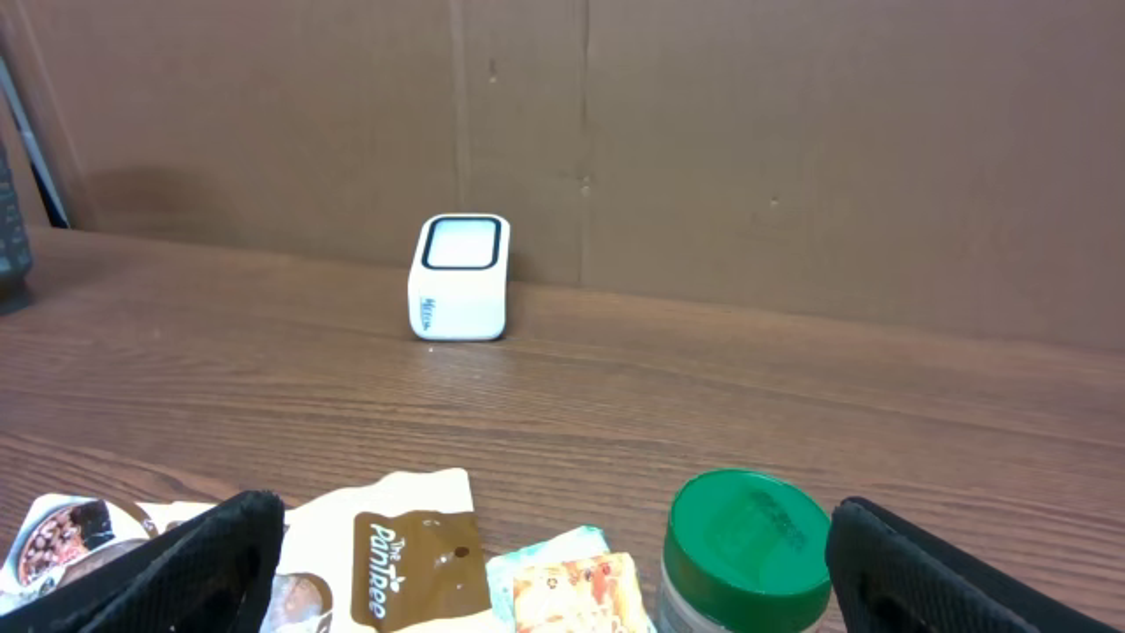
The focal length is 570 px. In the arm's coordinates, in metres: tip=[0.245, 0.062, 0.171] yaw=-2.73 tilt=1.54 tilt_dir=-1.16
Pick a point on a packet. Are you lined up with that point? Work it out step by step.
Packet: at (380, 565)
Spot straight below the gripper: below the picture
Error right in the picture ≈ -0.087 m
Error up in the picture ≈ 0.124 m
Picture right, in the arm's axes = (cos(yaw), sin(yaw)) = (cos(-2.73), sin(-2.73)) = (-0.916, -0.400)
Picture up, in the arm's axes = (-sin(yaw), cos(yaw)) = (0.400, -0.916)
Move = error right × picture right + error up × picture up = -0.087 × (-0.916, -0.400) + 0.124 × (0.400, -0.916) = (0.129, -0.079) m
Goal = tip + move = (0.245, 0.062) + (0.129, -0.079) = (0.374, -0.017) m
Length of the move = √(0.129² + (-0.079)²) = 0.151 m
Lined up (within 0.02 m)? 0.151 ≥ 0.02, so no
